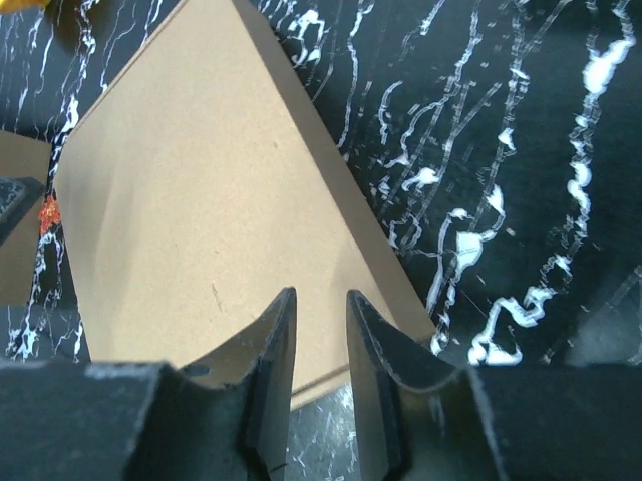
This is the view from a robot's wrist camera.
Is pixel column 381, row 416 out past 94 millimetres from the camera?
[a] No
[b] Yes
a
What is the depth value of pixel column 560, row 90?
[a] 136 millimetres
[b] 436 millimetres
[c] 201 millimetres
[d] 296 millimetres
c
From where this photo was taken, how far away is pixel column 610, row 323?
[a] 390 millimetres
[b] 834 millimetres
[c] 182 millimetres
c
